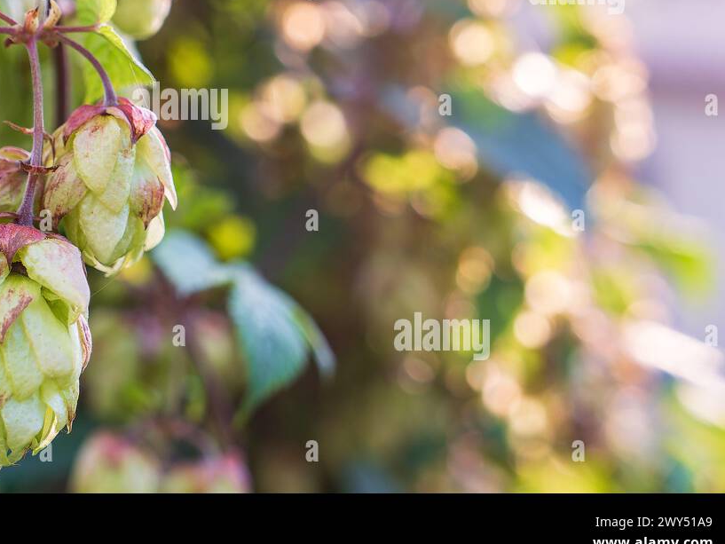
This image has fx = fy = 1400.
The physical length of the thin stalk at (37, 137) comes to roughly 3.0 cm.
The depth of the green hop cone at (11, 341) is 22.1 cm.
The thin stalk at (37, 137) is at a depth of 22.8 cm.
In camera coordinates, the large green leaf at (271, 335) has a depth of 30.8 cm.
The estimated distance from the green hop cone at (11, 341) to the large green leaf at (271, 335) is 10.0 cm.
